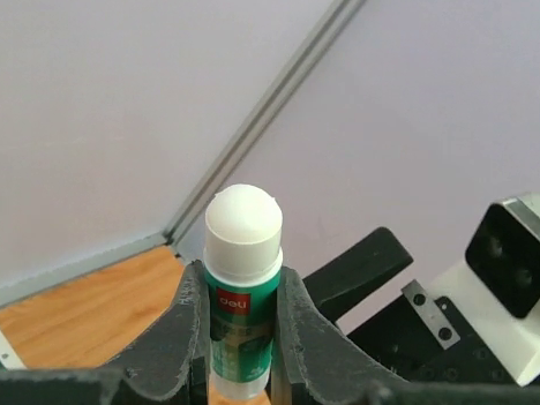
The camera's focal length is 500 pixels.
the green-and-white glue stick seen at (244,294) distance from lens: 4.6 inches
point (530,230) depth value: 8.1 inches
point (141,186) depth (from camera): 27.9 inches
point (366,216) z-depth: 30.7 inches
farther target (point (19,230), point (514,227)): point (19,230)
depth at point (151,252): 32.8 inches
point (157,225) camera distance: 34.3 inches
